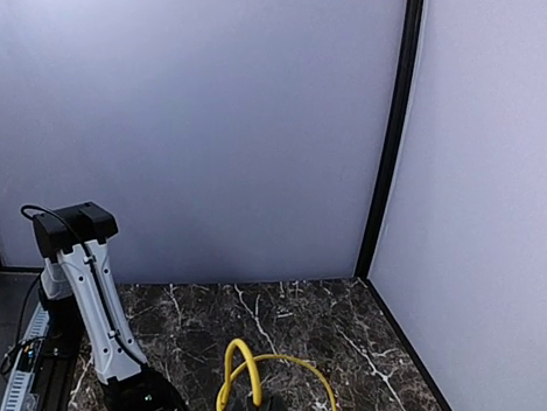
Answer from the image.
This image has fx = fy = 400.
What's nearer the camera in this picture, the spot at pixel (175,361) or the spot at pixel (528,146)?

the spot at pixel (528,146)

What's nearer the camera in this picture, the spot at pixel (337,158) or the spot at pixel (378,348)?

the spot at pixel (378,348)

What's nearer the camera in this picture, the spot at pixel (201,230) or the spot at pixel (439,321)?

the spot at pixel (439,321)

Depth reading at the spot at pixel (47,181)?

82.6 cm

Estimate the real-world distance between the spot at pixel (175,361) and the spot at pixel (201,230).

34.3 cm

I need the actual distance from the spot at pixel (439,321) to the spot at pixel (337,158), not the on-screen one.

45.4 cm

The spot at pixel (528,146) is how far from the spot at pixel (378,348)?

52.6 cm

